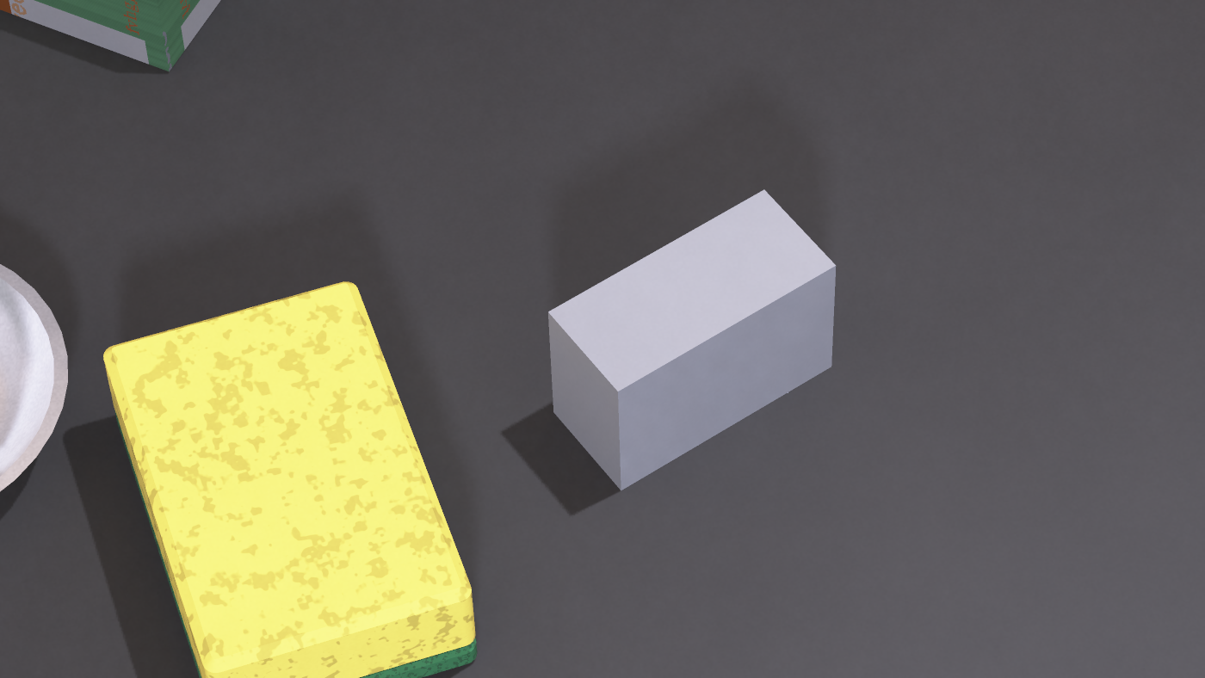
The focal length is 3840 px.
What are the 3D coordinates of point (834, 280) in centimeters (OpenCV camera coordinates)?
(4.9, -1.2, 81.3)

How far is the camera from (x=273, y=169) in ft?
2.87

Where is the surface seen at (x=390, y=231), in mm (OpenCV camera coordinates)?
(-48, -24, 864)

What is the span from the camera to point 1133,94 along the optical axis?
2.897ft

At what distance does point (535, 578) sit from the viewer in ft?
2.65

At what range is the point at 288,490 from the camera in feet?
2.59

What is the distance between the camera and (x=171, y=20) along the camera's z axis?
34.79 inches

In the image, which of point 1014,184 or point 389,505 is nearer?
point 389,505

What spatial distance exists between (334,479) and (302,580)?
0.083 feet

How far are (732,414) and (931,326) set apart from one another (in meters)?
0.05

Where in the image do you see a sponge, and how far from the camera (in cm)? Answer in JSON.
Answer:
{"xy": [291, 496], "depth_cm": 78.8}

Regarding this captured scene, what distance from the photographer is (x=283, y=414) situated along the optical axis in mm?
801

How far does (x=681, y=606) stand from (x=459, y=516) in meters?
0.05

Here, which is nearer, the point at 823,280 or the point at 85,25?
the point at 823,280

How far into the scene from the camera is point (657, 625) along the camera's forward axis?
0.80 meters

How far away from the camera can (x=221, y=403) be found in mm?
803

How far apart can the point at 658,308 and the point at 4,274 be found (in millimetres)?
147

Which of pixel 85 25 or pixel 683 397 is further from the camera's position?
pixel 85 25
